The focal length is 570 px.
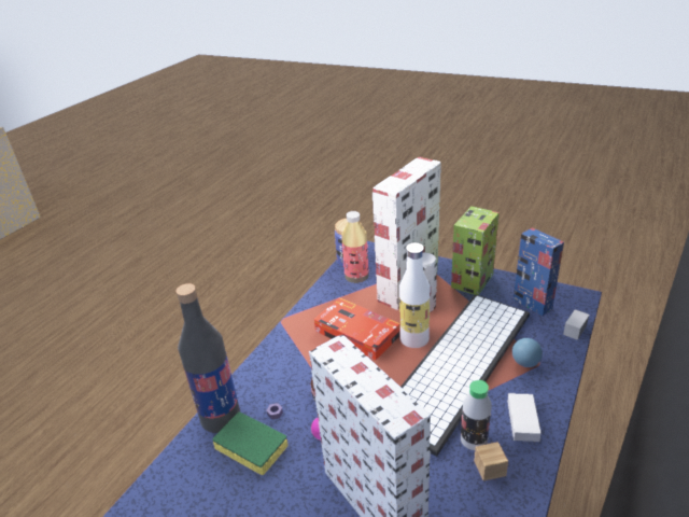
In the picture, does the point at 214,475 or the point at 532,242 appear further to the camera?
the point at 532,242

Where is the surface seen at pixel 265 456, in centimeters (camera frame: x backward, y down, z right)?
(-97.0, 33.5, -13.4)

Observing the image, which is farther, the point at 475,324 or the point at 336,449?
the point at 475,324

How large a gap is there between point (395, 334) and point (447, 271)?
0.931 feet

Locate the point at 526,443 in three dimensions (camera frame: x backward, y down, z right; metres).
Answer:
(-0.988, 0.319, 0.315)

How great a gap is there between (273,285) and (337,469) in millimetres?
1948

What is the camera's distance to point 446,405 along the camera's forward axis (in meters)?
1.047

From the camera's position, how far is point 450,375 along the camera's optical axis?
1.108 m

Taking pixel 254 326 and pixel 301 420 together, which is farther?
pixel 254 326

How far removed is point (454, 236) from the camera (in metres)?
1.284

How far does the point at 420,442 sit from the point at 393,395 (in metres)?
0.065

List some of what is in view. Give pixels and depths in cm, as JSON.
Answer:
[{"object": "box", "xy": [405, 223], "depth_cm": 121.3}, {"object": "bottle", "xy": [354, 250], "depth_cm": 135.6}]

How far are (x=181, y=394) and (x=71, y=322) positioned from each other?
801mm

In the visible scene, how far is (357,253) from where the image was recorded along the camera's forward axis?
136.1 centimetres

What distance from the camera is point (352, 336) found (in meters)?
1.191

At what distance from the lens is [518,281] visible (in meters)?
1.279

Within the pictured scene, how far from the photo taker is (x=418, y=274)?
1.116 metres

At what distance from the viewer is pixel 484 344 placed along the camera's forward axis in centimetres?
117.4
